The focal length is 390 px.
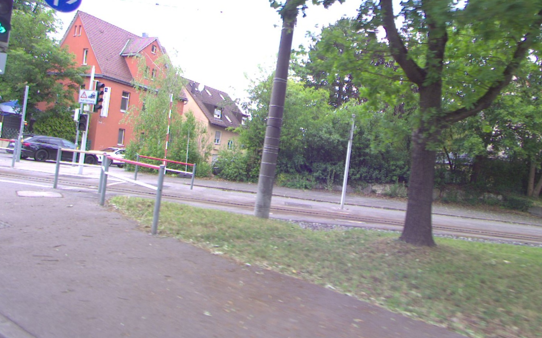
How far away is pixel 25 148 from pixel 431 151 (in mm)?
21595

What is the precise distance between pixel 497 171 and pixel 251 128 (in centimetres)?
1572

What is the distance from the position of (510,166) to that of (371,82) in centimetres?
2130

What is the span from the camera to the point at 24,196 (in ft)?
26.1

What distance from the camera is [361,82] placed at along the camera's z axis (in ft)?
26.0

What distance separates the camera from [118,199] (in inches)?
340

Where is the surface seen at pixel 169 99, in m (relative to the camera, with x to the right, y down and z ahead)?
(-5.50, -3.63, 21.18)

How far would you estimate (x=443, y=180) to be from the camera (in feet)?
75.8

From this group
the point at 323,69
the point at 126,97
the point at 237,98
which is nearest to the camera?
the point at 323,69

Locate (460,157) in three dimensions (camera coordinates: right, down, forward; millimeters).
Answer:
(12234, -745, 24233)

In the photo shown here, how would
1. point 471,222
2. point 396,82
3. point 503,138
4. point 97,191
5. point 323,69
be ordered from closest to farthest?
1. point 323,69
2. point 396,82
3. point 97,191
4. point 471,222
5. point 503,138

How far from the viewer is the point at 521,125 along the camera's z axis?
17.6m

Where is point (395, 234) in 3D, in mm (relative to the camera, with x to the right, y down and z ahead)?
(2550, 1282, 7752)

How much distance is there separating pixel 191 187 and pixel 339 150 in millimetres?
9352

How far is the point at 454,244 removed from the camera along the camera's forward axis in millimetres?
7385

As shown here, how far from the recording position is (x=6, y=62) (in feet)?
32.5

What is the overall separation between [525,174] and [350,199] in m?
13.4

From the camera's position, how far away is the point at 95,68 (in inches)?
1372

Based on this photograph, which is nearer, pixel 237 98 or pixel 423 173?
pixel 423 173

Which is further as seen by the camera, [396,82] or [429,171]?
[396,82]

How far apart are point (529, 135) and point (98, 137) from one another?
107 ft

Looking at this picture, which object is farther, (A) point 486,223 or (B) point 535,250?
(A) point 486,223

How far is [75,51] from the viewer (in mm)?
36299
